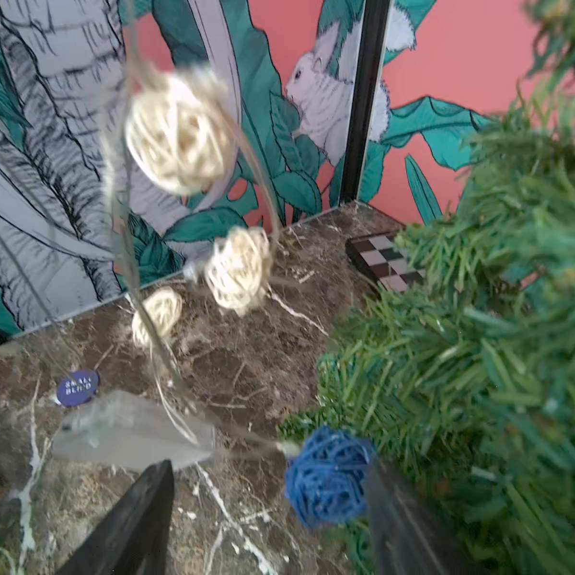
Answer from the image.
Determine if the end effector, advanced 30 cm along its pointing direction, would still be short of the purple chip. Write 1 for yes and 0 for no.
0
Compute the lateral displacement of the purple chip from the center of the fingertips. Report lengths in centimeters.
left: 23.1 cm
